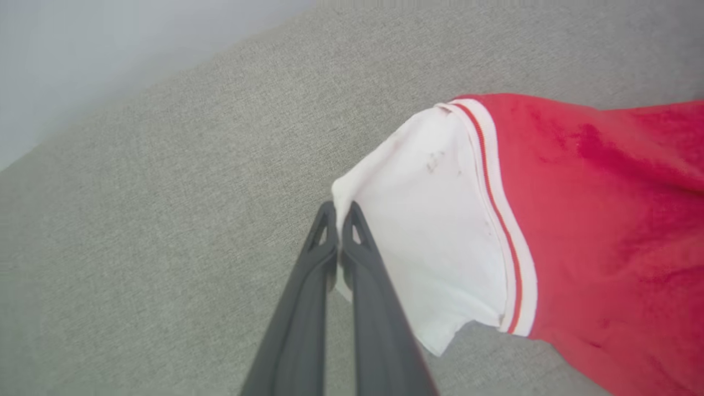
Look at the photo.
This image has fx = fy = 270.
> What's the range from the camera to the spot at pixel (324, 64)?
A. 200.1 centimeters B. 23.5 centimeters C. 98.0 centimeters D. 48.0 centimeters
B. 23.5 centimeters
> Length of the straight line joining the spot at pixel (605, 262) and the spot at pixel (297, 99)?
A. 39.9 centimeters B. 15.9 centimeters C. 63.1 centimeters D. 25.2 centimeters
D. 25.2 centimeters
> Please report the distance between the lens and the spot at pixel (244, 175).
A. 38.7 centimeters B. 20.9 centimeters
B. 20.9 centimeters
